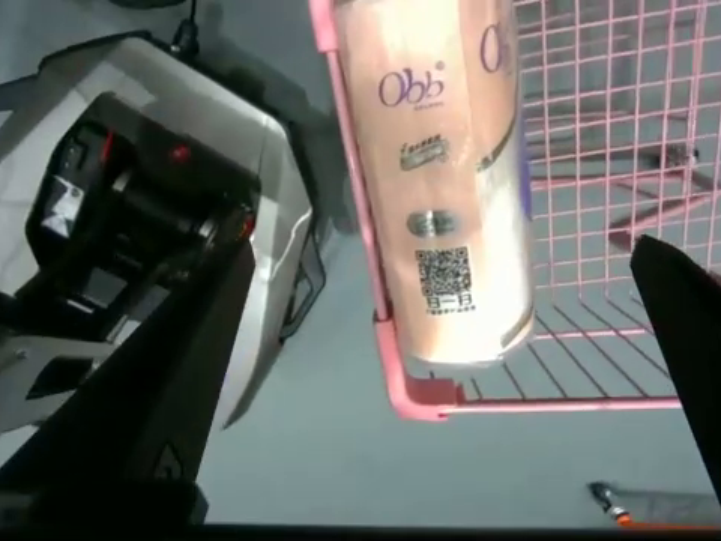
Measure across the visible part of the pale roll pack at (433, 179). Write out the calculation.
Actual size ~ 7.9 cm
Edge pixels: (365, 184), (519, 174)
Size in the image = sqrt((519 - 365)**2 + (184 - 174)**2) = 154 px
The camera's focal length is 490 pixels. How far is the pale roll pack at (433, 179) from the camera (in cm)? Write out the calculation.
Depth = focal length * actual size / size in the image = 490 * 7.9 / 154 = 25.1 cm
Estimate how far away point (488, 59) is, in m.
0.222
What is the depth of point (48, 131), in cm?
72.3
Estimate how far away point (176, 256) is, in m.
0.820
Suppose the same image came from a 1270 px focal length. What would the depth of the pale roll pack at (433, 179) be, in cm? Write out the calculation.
Depth = focal length * actual size / size in the image = 1270 * 7.9 / 154 = 65.1 cm
